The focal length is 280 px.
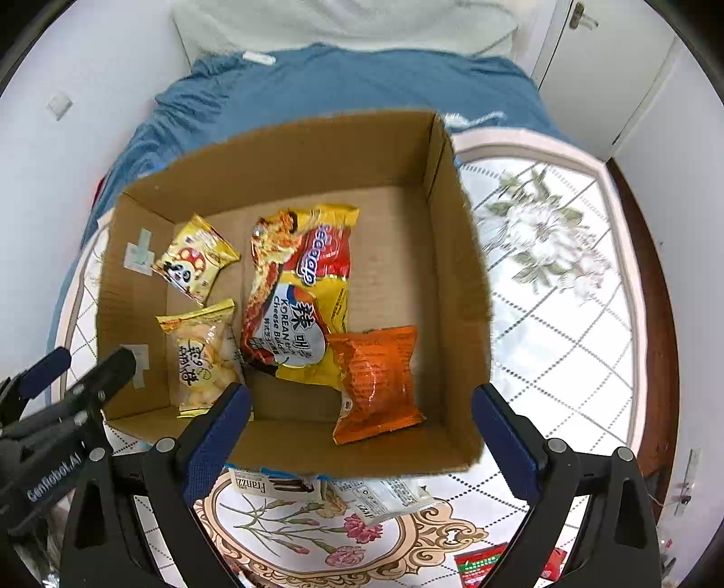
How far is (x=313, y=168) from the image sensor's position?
0.237 m

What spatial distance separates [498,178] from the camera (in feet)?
0.793

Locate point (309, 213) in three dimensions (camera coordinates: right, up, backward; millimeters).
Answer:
(-50, 86, -256)

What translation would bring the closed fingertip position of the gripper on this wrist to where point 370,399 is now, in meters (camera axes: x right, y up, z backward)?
(0.006, -0.034, -0.067)

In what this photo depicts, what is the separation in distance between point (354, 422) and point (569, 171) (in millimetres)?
354

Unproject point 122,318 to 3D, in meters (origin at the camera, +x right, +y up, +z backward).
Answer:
(-0.258, -0.016, -0.219)

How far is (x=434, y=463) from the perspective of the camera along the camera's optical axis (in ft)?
0.481

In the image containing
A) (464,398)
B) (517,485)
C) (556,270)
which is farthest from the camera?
(556,270)

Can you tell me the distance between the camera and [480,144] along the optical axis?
0.250m

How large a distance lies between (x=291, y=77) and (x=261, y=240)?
2.830 ft

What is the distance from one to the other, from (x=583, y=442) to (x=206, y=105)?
1.220 m

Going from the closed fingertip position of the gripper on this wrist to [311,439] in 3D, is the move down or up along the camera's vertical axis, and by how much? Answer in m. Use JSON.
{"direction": "down", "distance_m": 0.072}

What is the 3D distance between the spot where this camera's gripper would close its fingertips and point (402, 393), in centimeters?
9.6

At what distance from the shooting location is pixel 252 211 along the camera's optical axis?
0.289 meters

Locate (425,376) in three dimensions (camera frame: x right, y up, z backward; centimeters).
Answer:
(5.8, -6.7, -24.4)

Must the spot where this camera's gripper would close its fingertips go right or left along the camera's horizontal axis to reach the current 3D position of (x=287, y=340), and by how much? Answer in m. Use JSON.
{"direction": "left", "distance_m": 0.064}

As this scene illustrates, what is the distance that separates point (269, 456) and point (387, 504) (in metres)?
0.142

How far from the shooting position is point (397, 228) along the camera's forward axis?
0.266m

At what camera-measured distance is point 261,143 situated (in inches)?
7.74

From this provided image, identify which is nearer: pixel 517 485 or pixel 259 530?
pixel 517 485

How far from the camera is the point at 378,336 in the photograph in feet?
0.730

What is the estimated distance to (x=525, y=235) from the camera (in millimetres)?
235

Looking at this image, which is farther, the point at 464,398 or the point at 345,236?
the point at 345,236

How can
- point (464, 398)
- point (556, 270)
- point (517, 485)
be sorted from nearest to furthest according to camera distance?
point (517, 485)
point (464, 398)
point (556, 270)

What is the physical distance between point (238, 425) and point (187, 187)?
259 mm

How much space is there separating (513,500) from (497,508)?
18 millimetres

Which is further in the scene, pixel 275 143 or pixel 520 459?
pixel 275 143
